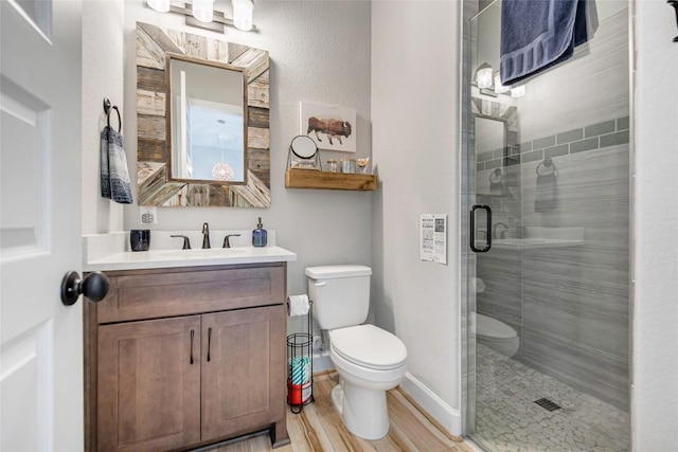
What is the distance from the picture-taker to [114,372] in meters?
1.19

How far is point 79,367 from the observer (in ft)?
2.14

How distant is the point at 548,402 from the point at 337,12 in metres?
2.77

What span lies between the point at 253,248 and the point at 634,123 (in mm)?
1804

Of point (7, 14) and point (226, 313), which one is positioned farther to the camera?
point (226, 313)

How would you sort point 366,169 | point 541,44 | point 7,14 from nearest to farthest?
point 7,14 → point 541,44 → point 366,169

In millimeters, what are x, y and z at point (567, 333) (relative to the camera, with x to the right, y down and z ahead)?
(1202, 569, 1548)

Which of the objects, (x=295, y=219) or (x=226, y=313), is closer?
(x=226, y=313)

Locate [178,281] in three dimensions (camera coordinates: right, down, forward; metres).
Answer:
(-0.70, 0.24, 1.29)

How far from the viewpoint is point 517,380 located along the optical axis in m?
1.48

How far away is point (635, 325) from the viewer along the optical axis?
88 centimetres

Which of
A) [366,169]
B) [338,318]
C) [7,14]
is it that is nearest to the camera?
[7,14]

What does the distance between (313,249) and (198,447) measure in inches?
49.5

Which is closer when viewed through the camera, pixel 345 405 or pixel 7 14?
pixel 7 14

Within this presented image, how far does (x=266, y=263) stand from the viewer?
1.44 m

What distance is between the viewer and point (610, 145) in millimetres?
1200

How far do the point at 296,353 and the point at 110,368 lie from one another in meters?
1.10

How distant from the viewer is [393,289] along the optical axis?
206cm

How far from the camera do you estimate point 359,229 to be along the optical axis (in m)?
2.31

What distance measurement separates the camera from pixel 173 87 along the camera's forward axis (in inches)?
70.5

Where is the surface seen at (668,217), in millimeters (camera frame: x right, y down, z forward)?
(905, -23, 807)

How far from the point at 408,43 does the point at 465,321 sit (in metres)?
1.71

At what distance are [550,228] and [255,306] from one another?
4.95ft
